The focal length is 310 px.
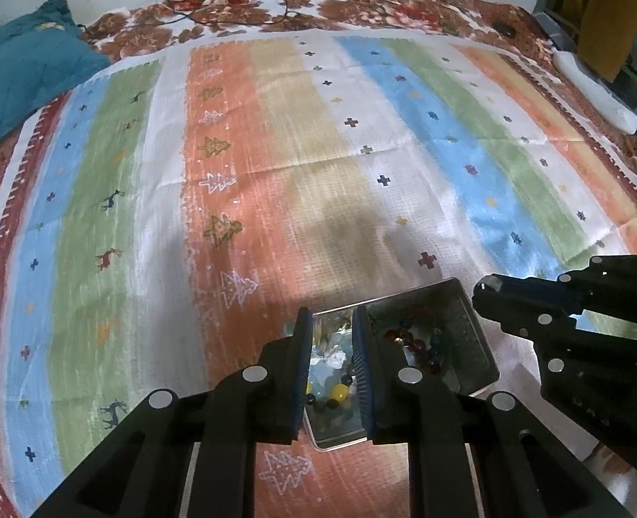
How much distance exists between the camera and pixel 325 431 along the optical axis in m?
0.22

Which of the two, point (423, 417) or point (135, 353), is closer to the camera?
point (423, 417)

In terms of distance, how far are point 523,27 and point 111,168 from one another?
1.30m

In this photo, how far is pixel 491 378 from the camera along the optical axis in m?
0.18

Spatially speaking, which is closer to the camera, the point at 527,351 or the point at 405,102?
the point at 527,351

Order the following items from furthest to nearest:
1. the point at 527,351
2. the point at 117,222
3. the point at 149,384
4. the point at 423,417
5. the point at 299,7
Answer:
the point at 299,7 → the point at 117,222 → the point at 527,351 → the point at 149,384 → the point at 423,417

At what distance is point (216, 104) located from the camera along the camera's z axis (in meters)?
0.41

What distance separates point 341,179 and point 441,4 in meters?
0.89

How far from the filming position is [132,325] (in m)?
0.24

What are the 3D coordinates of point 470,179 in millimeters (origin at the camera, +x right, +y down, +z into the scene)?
(203, -104, 365)

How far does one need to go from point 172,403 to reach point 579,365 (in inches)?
5.29

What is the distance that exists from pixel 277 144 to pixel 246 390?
0.35 meters

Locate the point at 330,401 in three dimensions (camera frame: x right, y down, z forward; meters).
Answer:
(0.008, 0.113, 0.226)

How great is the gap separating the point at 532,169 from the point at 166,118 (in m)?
0.58

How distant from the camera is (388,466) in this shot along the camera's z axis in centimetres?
20.4

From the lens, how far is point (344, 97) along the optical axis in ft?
1.41

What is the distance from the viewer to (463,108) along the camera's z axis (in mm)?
454

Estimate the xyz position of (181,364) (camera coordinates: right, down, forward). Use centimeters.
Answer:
(-11.7, 9.0, 23.2)

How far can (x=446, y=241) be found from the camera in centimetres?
31.5

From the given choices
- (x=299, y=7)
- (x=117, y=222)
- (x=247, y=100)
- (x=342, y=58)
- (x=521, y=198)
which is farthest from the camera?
(x=299, y=7)

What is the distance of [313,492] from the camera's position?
0.619 feet

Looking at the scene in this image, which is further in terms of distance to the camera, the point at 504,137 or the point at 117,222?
the point at 504,137

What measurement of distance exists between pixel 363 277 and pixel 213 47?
1.859 ft
